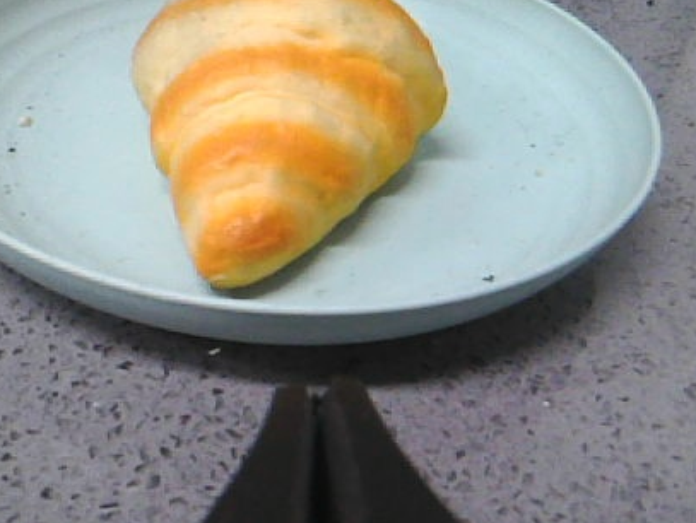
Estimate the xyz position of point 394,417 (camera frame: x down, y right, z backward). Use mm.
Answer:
(32, 9, -172)

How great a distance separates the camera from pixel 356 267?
0.662ft

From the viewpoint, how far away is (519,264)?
0.676 ft

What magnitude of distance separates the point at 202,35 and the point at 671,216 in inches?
5.41

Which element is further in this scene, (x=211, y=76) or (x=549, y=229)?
(x=549, y=229)

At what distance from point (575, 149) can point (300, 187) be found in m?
0.096

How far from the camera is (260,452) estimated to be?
94mm

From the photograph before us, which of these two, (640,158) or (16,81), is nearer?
(640,158)

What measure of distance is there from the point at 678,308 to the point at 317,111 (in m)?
0.100

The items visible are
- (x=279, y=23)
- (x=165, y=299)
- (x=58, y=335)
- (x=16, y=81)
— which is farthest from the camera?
(x=16, y=81)

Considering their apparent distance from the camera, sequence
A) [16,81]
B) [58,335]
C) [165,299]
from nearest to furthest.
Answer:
[165,299] → [58,335] → [16,81]

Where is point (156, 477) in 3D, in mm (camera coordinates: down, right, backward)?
(39, -35, -155)

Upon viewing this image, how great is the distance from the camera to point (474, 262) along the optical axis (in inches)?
8.16

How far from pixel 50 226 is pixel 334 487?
13.4 centimetres

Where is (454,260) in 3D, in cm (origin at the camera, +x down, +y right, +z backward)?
(0.0, 2.6, -20.7)

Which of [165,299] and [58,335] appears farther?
[58,335]

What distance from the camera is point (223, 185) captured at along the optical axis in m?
0.181

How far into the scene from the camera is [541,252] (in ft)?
0.683

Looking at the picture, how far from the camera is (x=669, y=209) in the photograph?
24.0cm

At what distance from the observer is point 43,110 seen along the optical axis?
0.235 m

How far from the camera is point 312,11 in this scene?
201mm

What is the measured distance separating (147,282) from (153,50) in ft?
0.207

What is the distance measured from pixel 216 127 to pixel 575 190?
0.100 m
